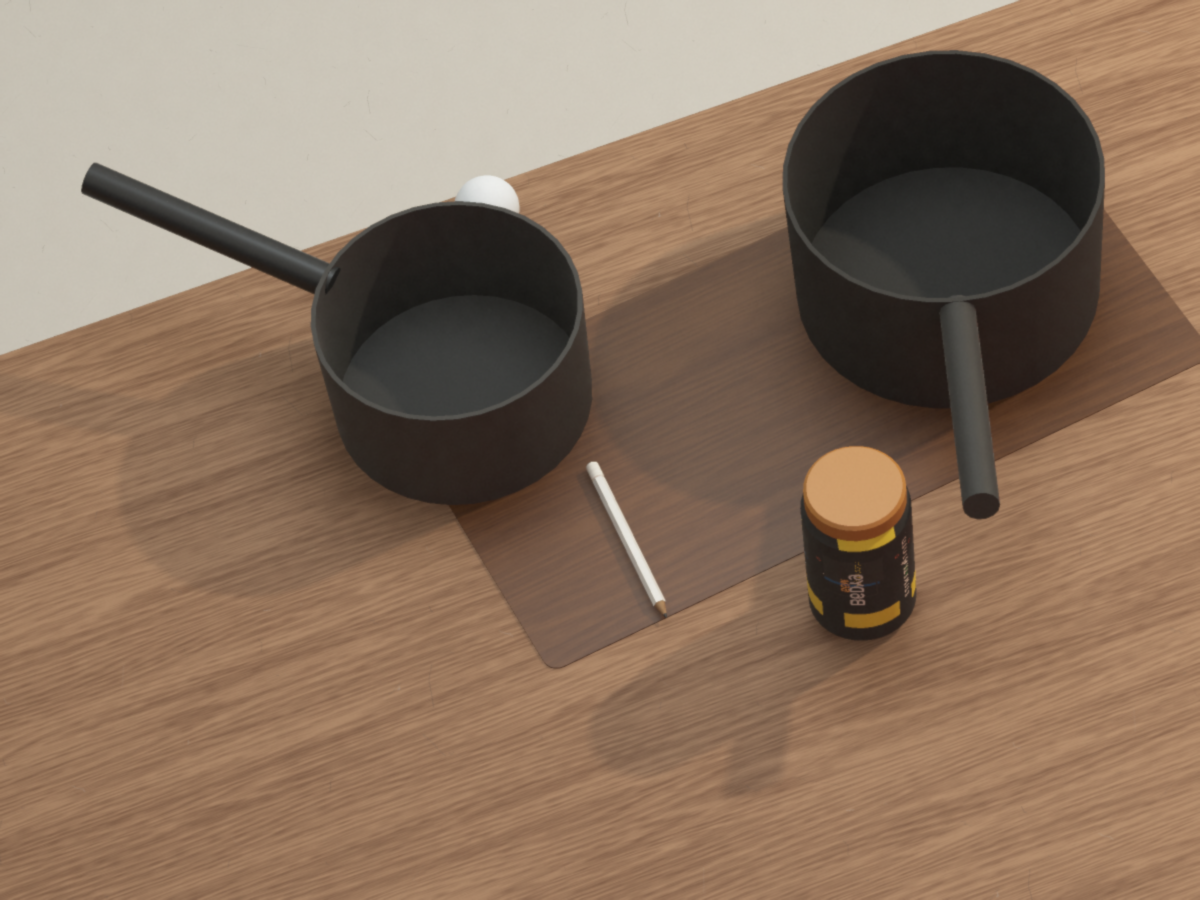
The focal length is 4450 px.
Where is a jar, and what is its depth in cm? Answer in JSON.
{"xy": [858, 543], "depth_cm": 262.0}
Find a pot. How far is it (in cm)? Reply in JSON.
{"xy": [425, 337], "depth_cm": 286.3}
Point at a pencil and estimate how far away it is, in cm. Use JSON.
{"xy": [627, 537], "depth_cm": 275.6}
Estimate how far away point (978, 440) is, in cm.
261.6
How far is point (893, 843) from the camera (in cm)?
262.4
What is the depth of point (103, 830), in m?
2.677
